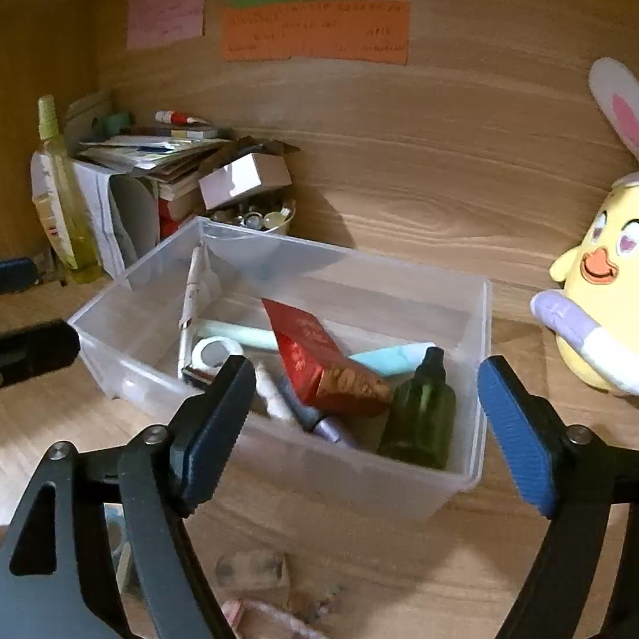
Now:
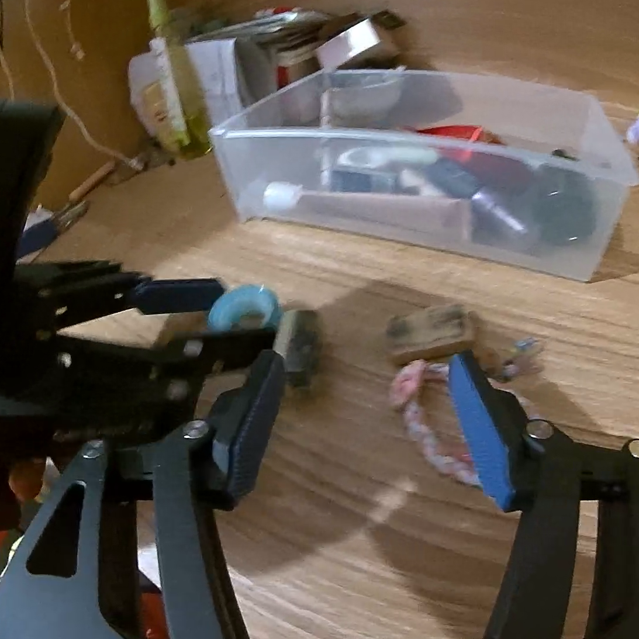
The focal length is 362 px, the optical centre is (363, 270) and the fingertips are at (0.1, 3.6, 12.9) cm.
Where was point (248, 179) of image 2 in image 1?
[109, 362]
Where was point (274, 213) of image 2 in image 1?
[133, 401]
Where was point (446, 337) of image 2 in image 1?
[265, 582]
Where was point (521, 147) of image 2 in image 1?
[393, 336]
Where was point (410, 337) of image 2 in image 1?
[233, 578]
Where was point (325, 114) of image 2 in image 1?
[191, 281]
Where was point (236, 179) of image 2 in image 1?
[96, 364]
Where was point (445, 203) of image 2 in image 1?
[286, 436]
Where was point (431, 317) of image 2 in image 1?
[253, 563]
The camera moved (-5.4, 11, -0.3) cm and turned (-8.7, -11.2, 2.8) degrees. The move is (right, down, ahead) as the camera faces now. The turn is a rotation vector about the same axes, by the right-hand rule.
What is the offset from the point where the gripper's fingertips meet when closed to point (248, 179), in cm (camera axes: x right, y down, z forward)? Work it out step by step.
In image 1: (109, 362)
Lens distortion: too large to triangulate
Depth ~ 24.2 cm
Right of the camera ~ -8.2 cm
Down from the camera ~ -6.5 cm
From the fingertips = (right, down, depth) - fingertips = (-8.2, -6.5, 24.2) - (0.1, 3.6, 12.9) = (-8.3, -10.1, 11.3) cm
Would closing now pinch that exact spot? no
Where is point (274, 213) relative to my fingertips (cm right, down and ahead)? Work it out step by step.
In image 1: (133, 401)
Lens distortion: too large to triangulate
Depth ~ 25.9 cm
Right of the camera ~ -6.6 cm
Down from the camera ~ -4.2 cm
From the fingertips = (right, down, depth) - fingertips = (-6.6, -4.2, 25.9) - (0.1, 3.6, 12.9) = (-6.7, -7.8, 13.0) cm
Would closing now pinch that exact spot? no
